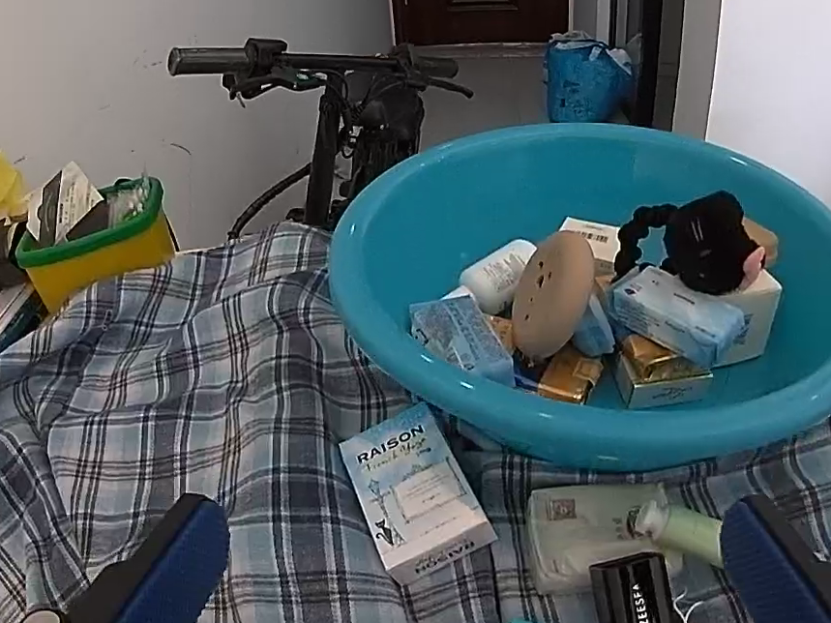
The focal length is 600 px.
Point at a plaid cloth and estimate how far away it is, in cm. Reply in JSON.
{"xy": [187, 391], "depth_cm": 38.9}
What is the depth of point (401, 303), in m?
0.384
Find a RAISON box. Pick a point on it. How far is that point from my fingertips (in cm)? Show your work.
Where the fingertips would meet: at (474, 482), depth ~ 13.1 cm
RAISON box: at (419, 507), depth ~ 28.7 cm
Forward = object depth - fingertip depth = 28.7 - 13.1 = 15.6 cm
Right of the fingertips ~ -2.8 cm
Down from the fingertips ~ 5.5 cm
Distance = sqrt(forward**2 + right**2 + down**2) = sqrt(15.6**2 + (-2.8)**2 + 5.5**2) = 16.8 cm
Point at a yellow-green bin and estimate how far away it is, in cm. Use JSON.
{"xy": [100, 255], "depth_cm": 41.0}
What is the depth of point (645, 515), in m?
0.266
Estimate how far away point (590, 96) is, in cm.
255.0
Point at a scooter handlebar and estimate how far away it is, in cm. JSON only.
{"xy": [303, 67], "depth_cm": 71.4}
